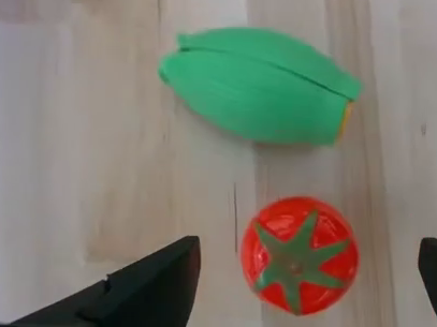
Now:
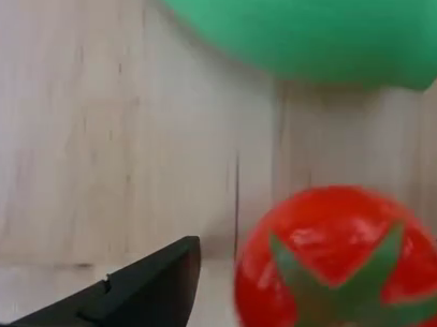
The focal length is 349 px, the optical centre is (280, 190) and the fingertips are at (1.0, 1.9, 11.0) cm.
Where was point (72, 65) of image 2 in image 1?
[139, 140]
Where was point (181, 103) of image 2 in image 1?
[200, 158]
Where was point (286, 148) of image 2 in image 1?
[263, 179]
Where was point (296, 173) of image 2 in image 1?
[270, 192]
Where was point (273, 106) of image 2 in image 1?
[257, 157]
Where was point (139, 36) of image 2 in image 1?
[174, 120]
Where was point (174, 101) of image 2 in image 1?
[196, 157]
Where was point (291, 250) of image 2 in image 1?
[266, 230]
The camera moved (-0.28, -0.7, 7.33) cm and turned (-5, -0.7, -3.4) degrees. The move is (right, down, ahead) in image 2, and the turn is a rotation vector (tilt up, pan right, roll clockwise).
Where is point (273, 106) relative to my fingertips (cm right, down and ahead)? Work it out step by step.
Match in image 1: (257, 157)
Lens distortion: small
Corrected for the turn = (257, 157) rotated by (5, 0.7, 3.4) degrees = (264, 125)
Shift in y = 125 - 106 = 19 px
Pixels from centre = 125 - 190 = -65 px
Depth = (focal length * move down - pixels from centre * move ahead) / shift = (349 * (-0.7) - (-65) * 7.33) / 19 = (-244.3 - (-476.45)) / 19 = 232.15 / 19 = 12.2 cm
Right of the camera = (x - centre x) * depth / focal length = (273 - 280) * 12.2 / 349 = -0.2 cm
Down from the camera = (y - centre y) * depth / focal length = (106 - 190) * 12.2 / 349 = -2.9 cm
Offset = (right, down, depth) - fingertips = (-0.2, -2.9, 12.2) - (1.0, 1.9, 11.0) = (-1.2, -4.8, 1.2) cm
Is that point where the fingertips would close? no
